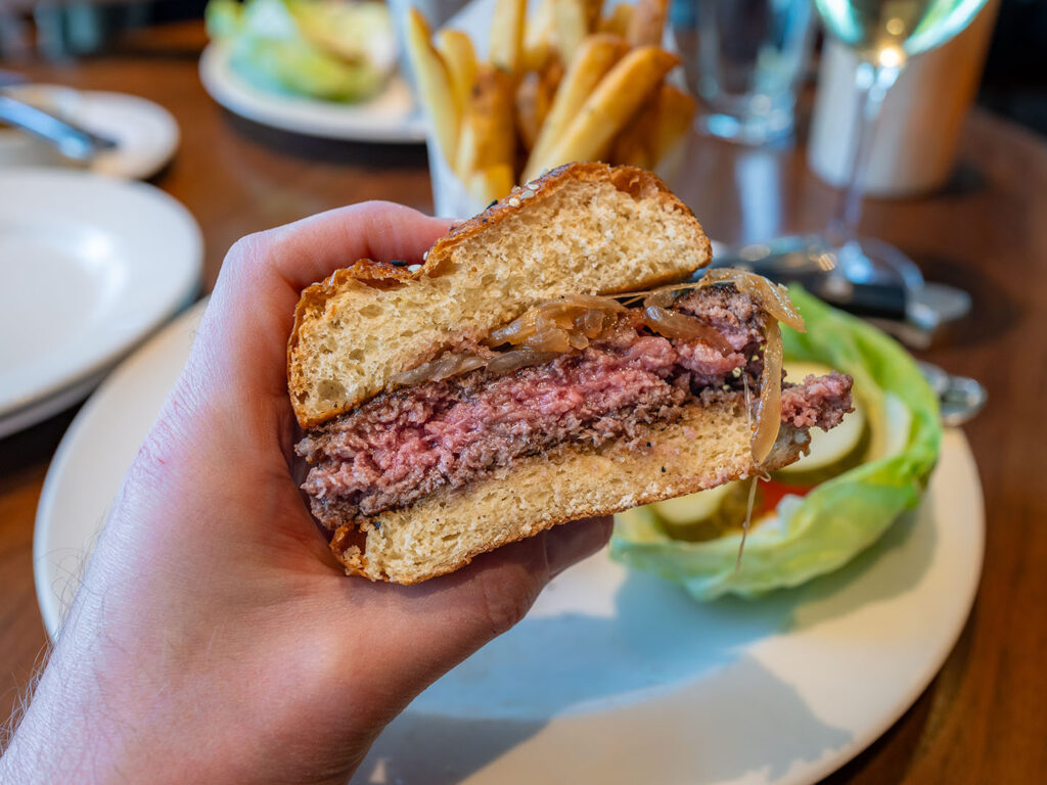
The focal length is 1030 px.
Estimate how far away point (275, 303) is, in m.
0.226
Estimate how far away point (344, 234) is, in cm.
23.9
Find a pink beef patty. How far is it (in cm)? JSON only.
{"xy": [543, 408], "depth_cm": 22.2}
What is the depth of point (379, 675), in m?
0.205
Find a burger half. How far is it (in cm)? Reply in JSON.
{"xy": [539, 377], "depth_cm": 22.8}
